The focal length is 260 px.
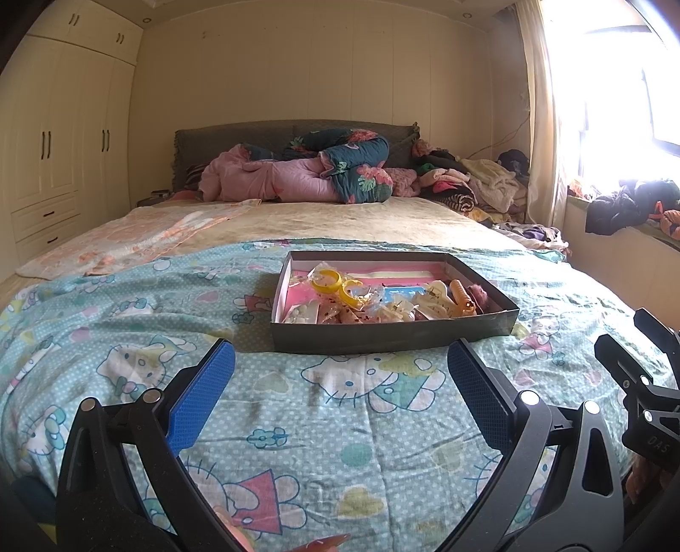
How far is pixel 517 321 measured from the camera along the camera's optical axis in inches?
12.21

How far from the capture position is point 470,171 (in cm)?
176.8

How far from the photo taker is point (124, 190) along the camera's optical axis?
1986mm

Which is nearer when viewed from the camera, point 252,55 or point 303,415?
point 303,415

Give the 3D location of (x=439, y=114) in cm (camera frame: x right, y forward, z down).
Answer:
(97.4, 209.0, -152.5)

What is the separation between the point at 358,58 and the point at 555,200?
6.858 ft

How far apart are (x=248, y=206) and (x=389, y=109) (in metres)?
1.728

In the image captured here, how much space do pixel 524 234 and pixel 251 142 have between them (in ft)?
6.993

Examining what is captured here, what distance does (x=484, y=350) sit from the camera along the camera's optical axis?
25.5cm

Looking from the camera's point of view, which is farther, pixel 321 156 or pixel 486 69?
pixel 486 69

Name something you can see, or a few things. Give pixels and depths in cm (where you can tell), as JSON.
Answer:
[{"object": "wardrobe", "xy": [59, 140]}, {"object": "bedsheet", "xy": [297, 424], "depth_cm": 17.6}, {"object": "dark shallow box", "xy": [395, 335], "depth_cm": 25.6}]

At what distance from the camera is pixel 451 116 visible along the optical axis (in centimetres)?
209.8

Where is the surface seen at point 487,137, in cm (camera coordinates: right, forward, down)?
(155.4, 217.3, -139.3)

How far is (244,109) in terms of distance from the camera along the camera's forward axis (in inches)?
76.46

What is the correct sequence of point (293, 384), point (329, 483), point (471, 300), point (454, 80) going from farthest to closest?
point (454, 80)
point (471, 300)
point (293, 384)
point (329, 483)

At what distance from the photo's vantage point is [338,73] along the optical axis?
1.905 metres

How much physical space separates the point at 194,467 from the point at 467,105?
118.52 inches

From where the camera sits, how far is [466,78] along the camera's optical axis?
6.372 feet
